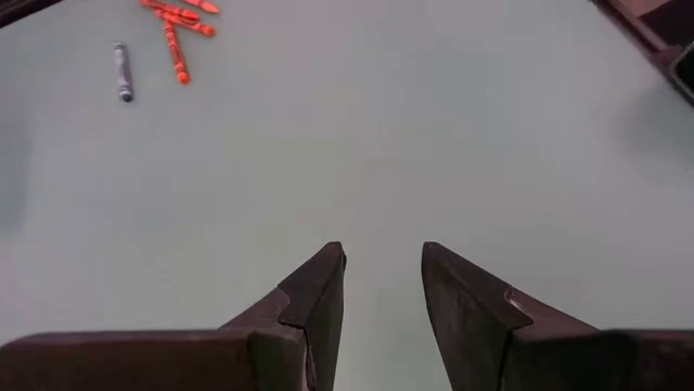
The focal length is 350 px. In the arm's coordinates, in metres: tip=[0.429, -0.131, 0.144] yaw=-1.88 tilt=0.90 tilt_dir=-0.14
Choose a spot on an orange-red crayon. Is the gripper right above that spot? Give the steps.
Orange-red crayon: at (196, 26)
Going straight down, the gripper lands at: (410, 333)
Gap right in the image ≈ -0.188 m
Gap up in the image ≈ 0.295 m
Image right, in the arm's axes = (cos(yaw), sin(yaw)) = (cos(-1.88), sin(-1.88)) = (-0.304, -0.953)
Image up, in the arm's axes = (-sin(yaw), cos(yaw)) = (0.953, -0.304)
Move = gap right × image right + gap up × image up = -0.188 × (-0.304, -0.953) + 0.295 × (0.953, -0.304) = (0.338, 0.089) m
New position = tip + move = (0.429, -0.131) + (0.338, 0.089) = (0.767, -0.042) m
Length of the move = √(0.338² + 0.089²) = 0.350 m
Lined up (within 0.02 m)? 0.350 ≥ 0.02, so no
